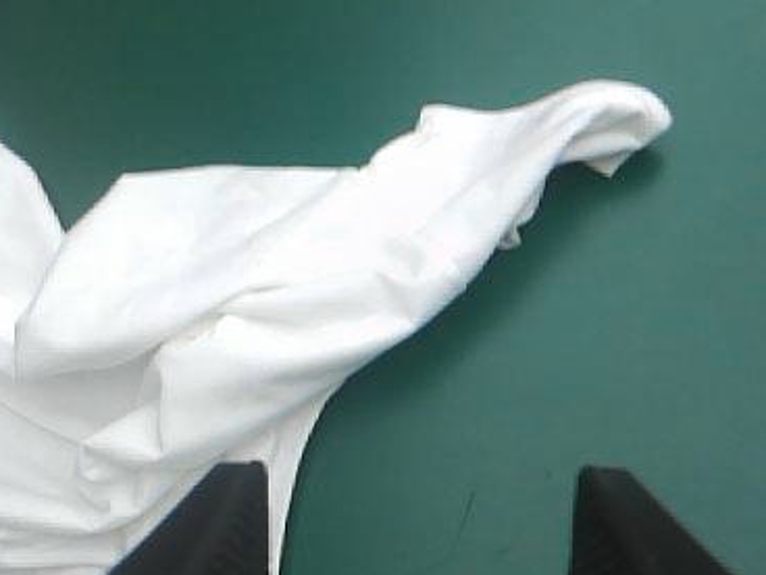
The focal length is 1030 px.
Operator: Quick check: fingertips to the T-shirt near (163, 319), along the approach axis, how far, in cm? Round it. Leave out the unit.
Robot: 31
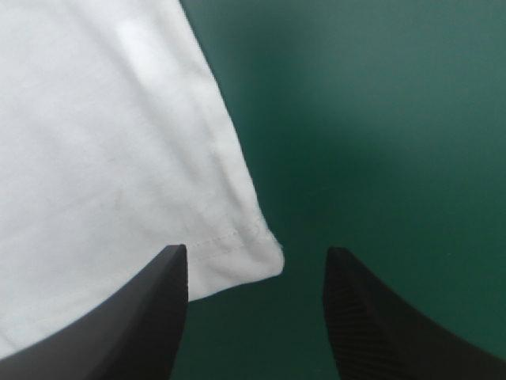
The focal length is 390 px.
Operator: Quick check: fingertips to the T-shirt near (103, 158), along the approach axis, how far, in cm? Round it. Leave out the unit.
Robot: 4
